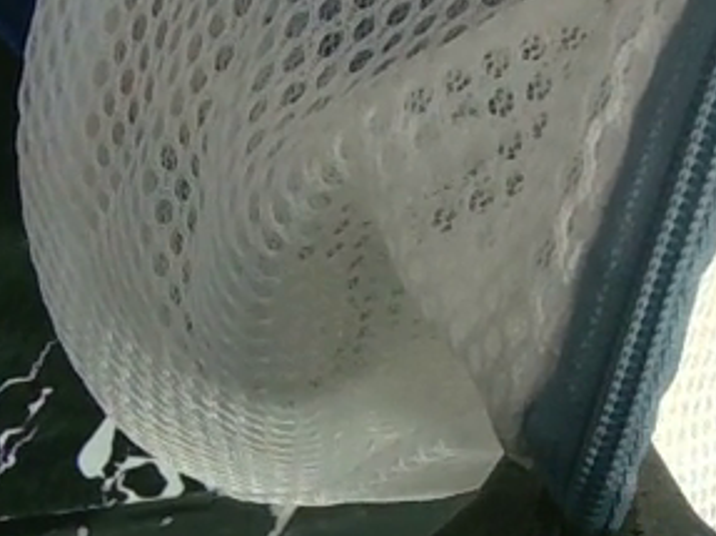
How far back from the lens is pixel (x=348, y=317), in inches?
5.5in.
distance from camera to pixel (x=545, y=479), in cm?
11.1cm.
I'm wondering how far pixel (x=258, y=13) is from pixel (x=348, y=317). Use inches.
1.5in.
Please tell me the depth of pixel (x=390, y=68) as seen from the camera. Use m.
0.118m.
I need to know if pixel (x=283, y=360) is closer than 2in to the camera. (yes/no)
No.
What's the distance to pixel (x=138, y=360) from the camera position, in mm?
162mm.
